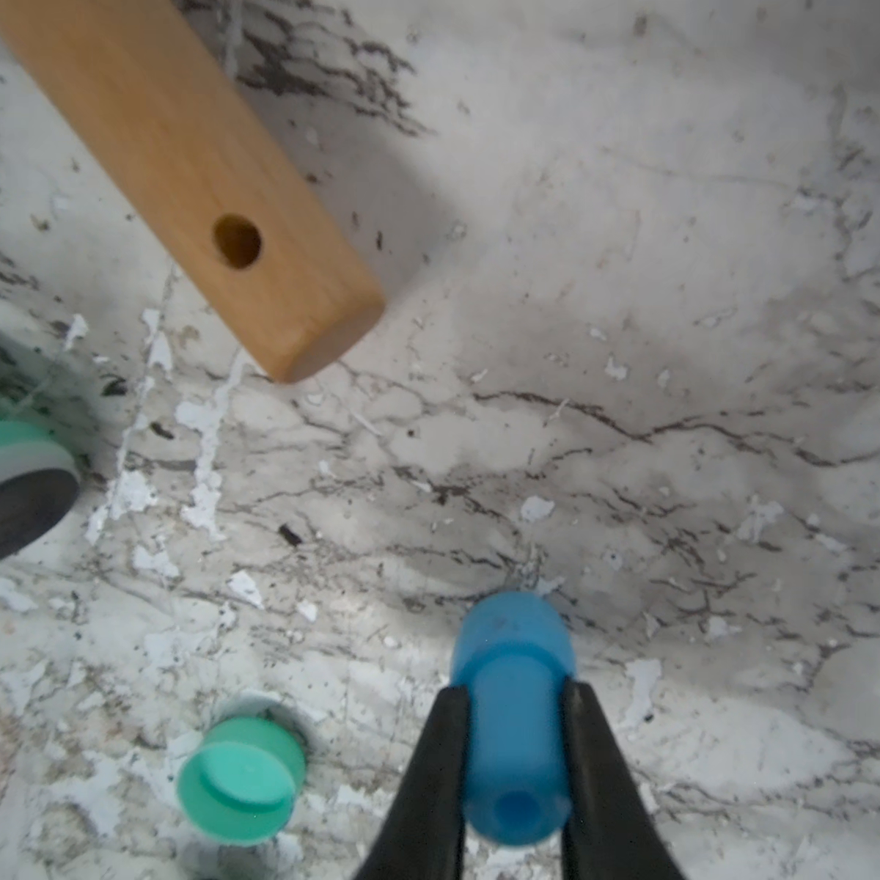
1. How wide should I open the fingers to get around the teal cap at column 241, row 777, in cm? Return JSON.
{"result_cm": 2.6}
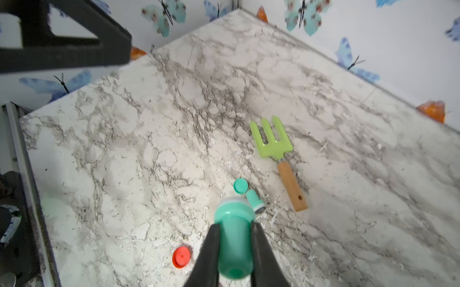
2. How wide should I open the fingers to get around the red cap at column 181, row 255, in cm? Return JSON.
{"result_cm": 2.8}
